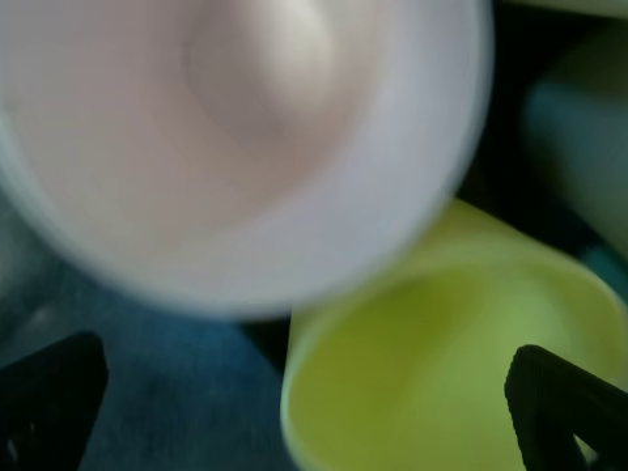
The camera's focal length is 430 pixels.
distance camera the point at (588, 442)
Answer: 3.0 in or so.
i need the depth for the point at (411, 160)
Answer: Maybe 3.4 in.
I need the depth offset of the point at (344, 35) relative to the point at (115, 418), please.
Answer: Just about -2.1 in.
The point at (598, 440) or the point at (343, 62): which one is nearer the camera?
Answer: The point at (598, 440) is closer.
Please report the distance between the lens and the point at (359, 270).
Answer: 3.3 in from the camera.
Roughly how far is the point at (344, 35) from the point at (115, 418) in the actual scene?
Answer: It's about 7.8 in.
